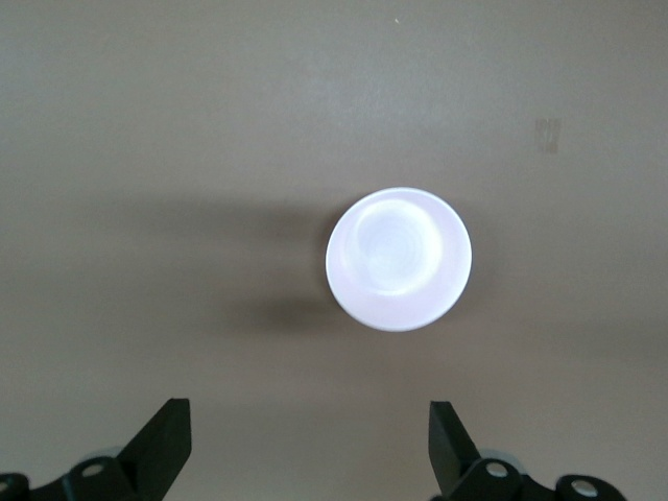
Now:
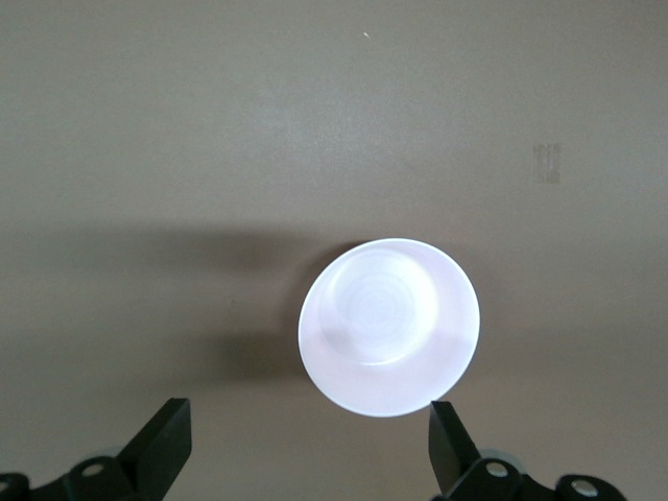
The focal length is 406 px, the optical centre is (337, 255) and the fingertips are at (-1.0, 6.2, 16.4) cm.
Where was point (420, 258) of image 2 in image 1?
[428, 208]
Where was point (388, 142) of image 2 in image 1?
[410, 111]
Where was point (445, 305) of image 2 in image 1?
[446, 249]
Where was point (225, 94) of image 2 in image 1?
[281, 68]
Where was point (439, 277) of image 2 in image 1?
[443, 225]
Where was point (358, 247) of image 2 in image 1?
[376, 193]
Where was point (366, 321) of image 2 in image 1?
[383, 258]
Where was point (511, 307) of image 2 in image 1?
[505, 257]
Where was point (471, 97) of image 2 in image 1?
[483, 76]
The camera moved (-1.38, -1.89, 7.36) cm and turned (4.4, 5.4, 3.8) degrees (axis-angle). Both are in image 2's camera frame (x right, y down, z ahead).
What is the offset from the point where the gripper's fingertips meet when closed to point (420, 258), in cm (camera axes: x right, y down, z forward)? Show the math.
Same point in image 1: (428, 208)
Lens distortion: small
Corrected for the turn = (428, 208) rotated by (-4.4, -5.4, -3.8) degrees = (386, 235)
Parallax in x = 386 - 420 = -34 px
Pixels from centre = 386 - 337 = 49 px
Depth = (focal length · move right - pixels from centre · move ahead) / parallax = (406 · (-1.38) - 49 · 7.36) / (-34) = (-560.28 - 360.64) / (-34) = -920.92 / (-34) = 27.1 cm
Right of the camera = (x - centre x) · depth / focal length = (420 - 337) · 27.1 / 406 = 5.5 cm
Down from the camera = (y - centre y) · depth / focal length = (258 - 255) · 27.1 / 406 = 0.2 cm
Offset = (right, down, depth) - fingertips = (5.5, 0.2, 27.1) - (-1.0, 6.2, 16.4) = (6.5, -6.0, 10.7) cm
Would the fingertips close on that exact spot? no
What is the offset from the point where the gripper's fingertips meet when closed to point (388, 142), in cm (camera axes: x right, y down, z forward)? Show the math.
Same point in image 1: (410, 111)
Lens distortion: small
Corrected for the turn = (410, 111) rotated by (-4.4, -5.4, -3.8) degrees = (361, 144)
Parallax in x = 361 - 388 = -27 px
Pixels from centre = 361 - 337 = 24 px
Depth = (focal length · move right - pixels from centre · move ahead) / parallax = (406 · (-1.38) - 24 · 7.36) / (-27) = (-560.28 - 176.64) / (-27) = -736.92 / (-27) = 27.3 cm
Right of the camera = (x - centre x) · depth / focal length = (388 - 337) · 27.3 / 406 = 3.4 cm
Down from the camera = (y - centre y) · depth / focal length = (142 - 255) · 27.3 / 406 = -7.6 cm
Offset = (right, down, depth) - fingertips = (3.4, -7.6, 27.3) - (-1.0, 6.2, 16.4) = (4.4, -13.8, 10.9) cm
Would the fingertips close on that exact spot? no
